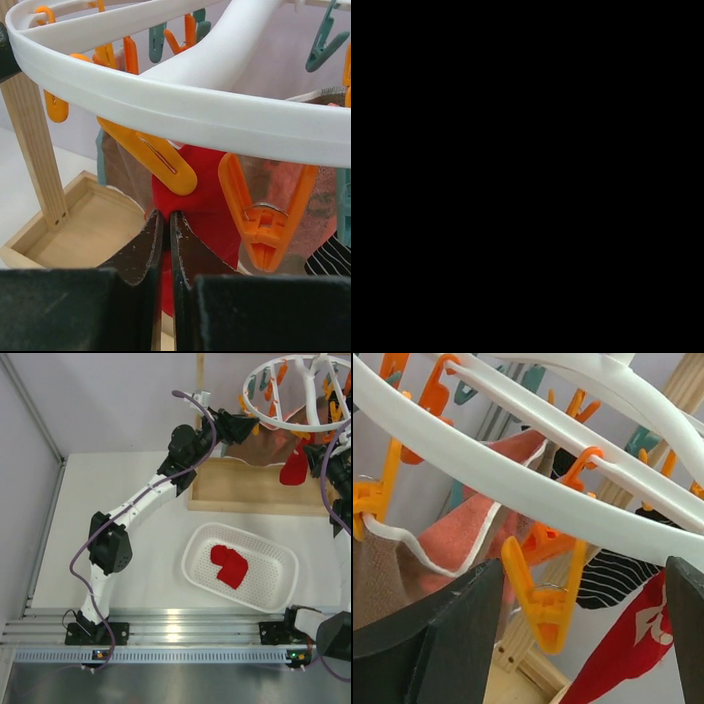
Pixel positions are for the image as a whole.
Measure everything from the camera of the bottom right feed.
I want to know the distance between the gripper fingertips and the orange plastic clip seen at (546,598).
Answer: roughly 0.034 m
